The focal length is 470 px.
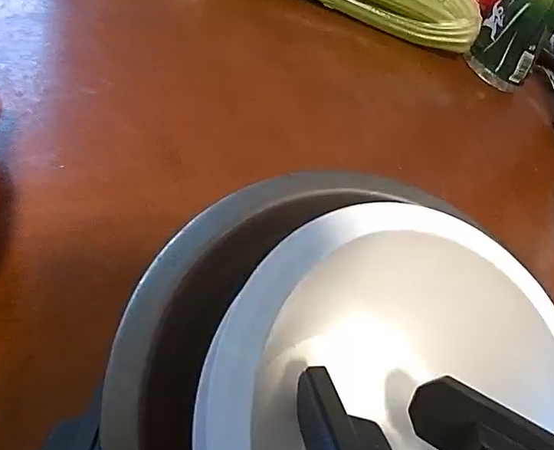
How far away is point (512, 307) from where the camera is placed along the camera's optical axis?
11.7 centimetres

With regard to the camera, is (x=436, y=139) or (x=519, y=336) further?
(x=436, y=139)

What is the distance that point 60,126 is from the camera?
20.7cm

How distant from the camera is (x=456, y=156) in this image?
303 mm

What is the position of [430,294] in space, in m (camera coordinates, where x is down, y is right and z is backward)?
(0.018, 0.042, -0.123)

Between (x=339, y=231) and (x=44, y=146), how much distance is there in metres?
0.157

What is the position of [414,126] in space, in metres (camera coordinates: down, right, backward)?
(-0.067, 0.095, -0.307)

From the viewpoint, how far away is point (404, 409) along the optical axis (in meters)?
0.132

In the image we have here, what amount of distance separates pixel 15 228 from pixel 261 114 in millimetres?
146

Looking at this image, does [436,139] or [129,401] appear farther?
[436,139]

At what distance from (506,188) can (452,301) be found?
0.218 metres

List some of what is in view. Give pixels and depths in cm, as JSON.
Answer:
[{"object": "grey metal bowl", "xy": [148, 336], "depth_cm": 9.0}, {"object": "white bowl", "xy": [424, 336], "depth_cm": 13.0}, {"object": "round wooden table", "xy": [188, 90], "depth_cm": 25.1}]

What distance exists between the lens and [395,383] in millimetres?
132

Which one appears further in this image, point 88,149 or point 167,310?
point 88,149

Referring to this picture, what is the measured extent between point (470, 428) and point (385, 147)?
203 millimetres

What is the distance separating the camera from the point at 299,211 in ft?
0.414

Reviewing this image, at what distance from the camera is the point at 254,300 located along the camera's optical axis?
0.087 m

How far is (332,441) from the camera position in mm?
85
